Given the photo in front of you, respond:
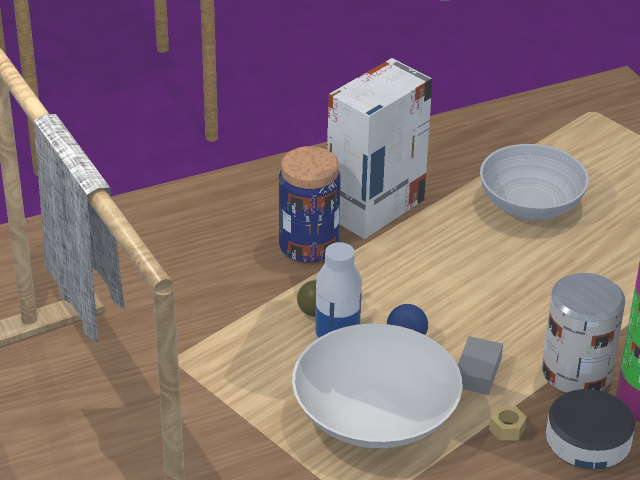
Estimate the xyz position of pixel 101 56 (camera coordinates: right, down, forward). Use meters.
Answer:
(-0.510, -0.428, 3.835)

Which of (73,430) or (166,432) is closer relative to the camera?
(166,432)

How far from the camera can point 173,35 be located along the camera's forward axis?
12.834 ft

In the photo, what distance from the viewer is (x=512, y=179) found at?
1.97 meters

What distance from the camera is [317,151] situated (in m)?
1.82

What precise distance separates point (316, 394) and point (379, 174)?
303 mm

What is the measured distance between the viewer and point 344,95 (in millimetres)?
1817

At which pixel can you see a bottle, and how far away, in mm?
(338, 290), 1686 mm

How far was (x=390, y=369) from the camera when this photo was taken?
171.1 centimetres

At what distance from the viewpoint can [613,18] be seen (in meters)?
4.00

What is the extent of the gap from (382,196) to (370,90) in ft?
0.43

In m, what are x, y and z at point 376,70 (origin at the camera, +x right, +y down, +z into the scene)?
(0.064, -0.192, 1.857)

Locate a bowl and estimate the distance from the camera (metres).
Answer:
(533, 181), 1.976 metres

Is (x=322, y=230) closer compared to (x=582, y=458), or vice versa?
(x=582, y=458)

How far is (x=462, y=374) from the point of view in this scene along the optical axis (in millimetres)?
1691

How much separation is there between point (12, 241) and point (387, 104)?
1.424 feet

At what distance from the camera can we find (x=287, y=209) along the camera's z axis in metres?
1.82

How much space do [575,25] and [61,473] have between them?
8.634 feet
